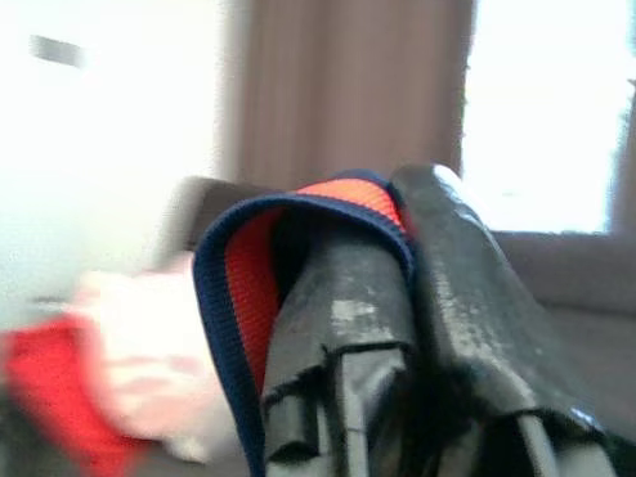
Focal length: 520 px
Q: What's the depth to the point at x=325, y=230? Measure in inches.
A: 3in, roughly.
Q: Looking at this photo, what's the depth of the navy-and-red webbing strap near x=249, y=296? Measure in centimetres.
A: It's 8cm away.
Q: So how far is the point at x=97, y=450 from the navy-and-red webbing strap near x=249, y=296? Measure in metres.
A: Straight line: 0.95m.
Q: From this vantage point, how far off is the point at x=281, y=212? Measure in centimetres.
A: Roughly 7cm from the viewpoint.
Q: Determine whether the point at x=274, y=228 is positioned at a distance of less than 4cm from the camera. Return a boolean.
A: False
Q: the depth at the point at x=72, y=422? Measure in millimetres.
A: 884mm.
